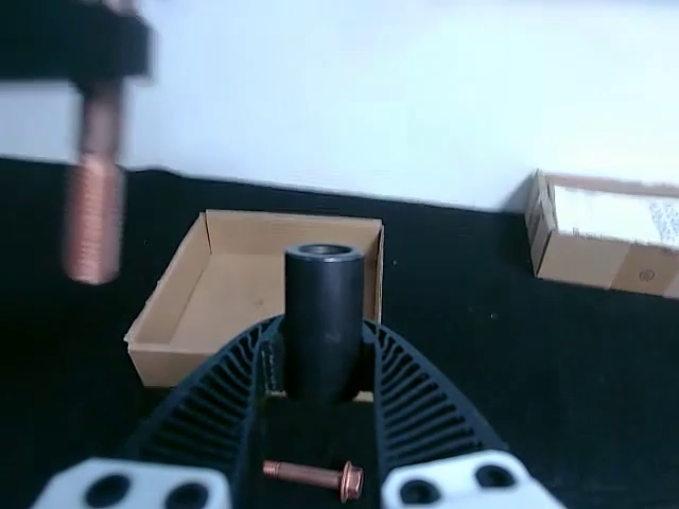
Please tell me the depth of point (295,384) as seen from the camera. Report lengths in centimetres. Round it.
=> 12 centimetres
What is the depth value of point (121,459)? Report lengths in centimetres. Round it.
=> 8 centimetres
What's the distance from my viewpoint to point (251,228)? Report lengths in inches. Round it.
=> 17 inches
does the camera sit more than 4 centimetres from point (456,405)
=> Yes
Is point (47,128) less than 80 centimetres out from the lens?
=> Yes
